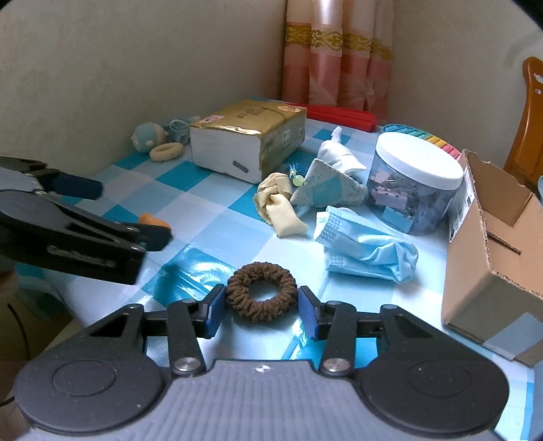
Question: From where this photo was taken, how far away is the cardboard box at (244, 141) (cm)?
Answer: about 25 cm

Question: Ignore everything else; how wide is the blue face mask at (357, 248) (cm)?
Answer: about 4 cm

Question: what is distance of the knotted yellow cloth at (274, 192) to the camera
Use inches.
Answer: about 9 in

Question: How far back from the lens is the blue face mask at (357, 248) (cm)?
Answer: about 18 cm

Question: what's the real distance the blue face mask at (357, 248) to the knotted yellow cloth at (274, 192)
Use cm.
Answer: about 10 cm

